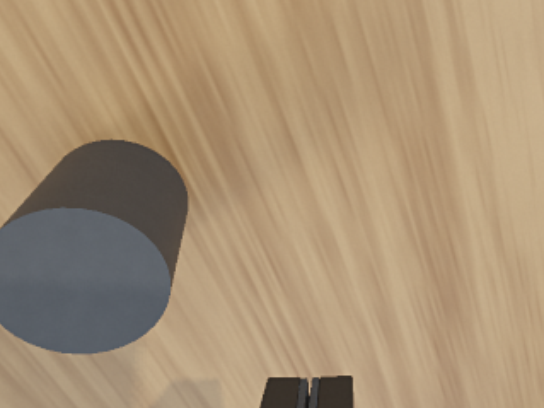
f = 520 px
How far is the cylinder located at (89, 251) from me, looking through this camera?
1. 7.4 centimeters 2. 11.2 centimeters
2. 11.2 centimeters
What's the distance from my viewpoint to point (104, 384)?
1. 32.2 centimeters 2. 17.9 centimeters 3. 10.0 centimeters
2. 17.9 centimeters
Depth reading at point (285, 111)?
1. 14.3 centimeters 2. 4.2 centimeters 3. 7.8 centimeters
1. 14.3 centimeters
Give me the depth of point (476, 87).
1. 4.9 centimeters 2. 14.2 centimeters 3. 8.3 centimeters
2. 14.2 centimeters
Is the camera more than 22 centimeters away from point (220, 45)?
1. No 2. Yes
1. No
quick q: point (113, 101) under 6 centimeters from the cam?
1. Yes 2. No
2. No
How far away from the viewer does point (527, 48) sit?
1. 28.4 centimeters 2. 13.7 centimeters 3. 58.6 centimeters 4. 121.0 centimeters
2. 13.7 centimeters
